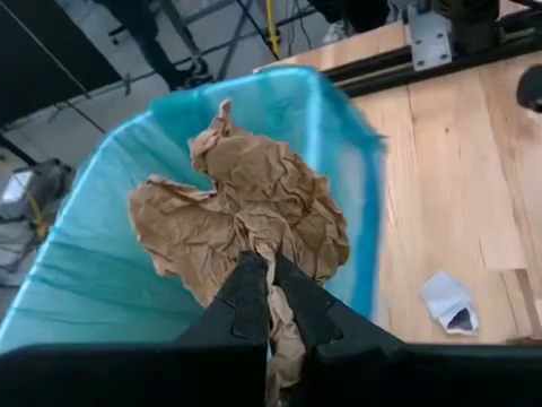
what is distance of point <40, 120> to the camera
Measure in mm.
3439 mm
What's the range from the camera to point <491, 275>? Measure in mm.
386 mm
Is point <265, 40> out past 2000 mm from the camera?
yes
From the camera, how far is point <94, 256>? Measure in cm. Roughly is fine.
25 cm
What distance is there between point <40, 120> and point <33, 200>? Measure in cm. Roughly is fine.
157 cm
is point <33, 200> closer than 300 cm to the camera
yes
